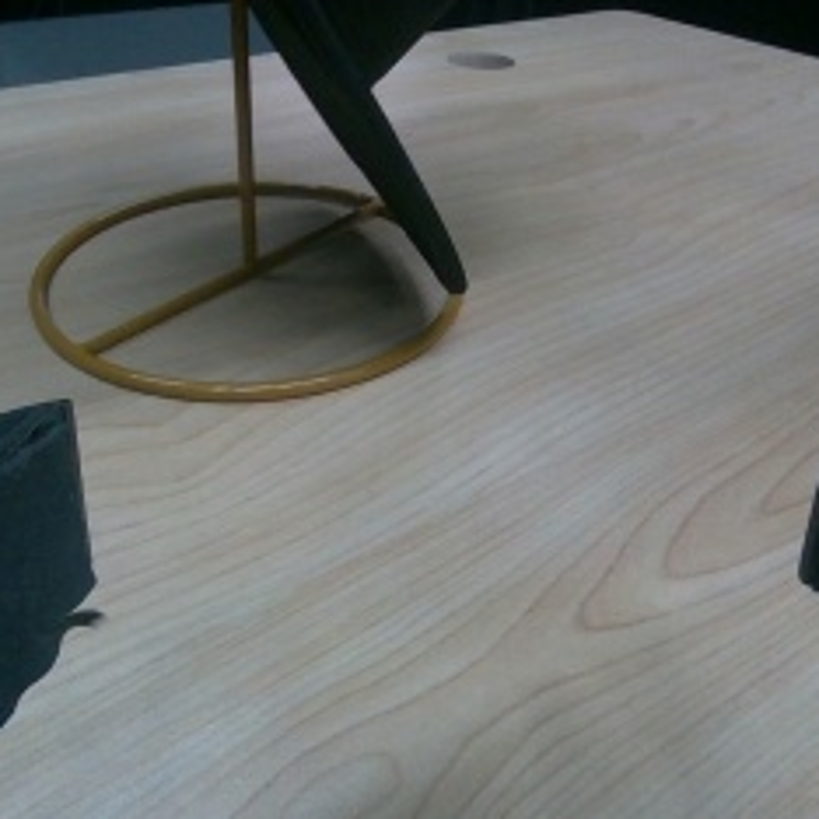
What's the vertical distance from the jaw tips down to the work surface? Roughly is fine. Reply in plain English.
The tips are 3 inches up.

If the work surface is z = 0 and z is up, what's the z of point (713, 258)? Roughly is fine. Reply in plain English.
Its height is 0 inches.

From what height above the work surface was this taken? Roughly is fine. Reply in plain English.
It's 6 inches up.

